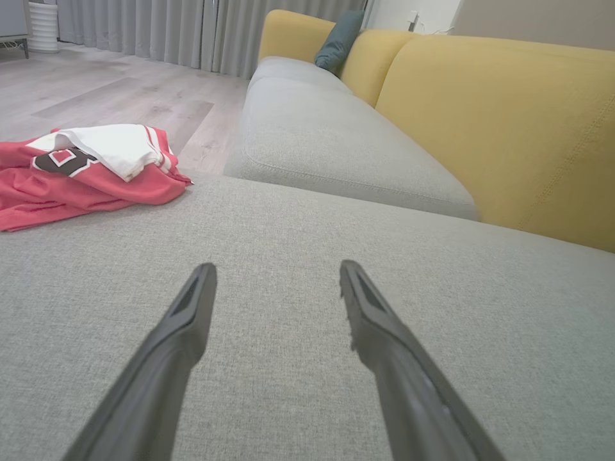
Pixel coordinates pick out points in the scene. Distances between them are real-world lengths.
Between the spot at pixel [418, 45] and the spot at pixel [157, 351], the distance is 1.525 m.
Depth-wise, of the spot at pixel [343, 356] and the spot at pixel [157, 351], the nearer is the spot at pixel [157, 351].
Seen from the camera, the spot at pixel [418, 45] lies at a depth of 1.299 m.
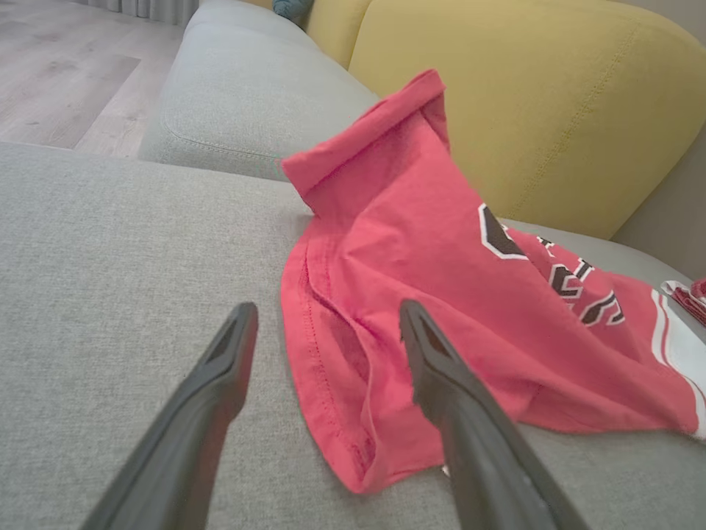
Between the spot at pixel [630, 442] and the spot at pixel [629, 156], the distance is 0.577 m.
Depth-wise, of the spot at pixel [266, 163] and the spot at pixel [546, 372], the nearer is the spot at pixel [546, 372].
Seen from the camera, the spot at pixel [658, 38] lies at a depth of 0.537 m.
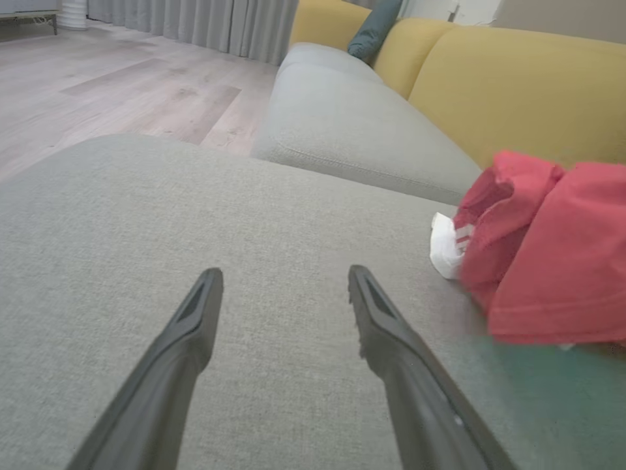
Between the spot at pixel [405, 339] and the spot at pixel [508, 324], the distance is 0.180 m.
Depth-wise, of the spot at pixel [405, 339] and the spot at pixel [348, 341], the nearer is the spot at pixel [405, 339].
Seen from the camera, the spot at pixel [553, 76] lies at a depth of 0.755 m.
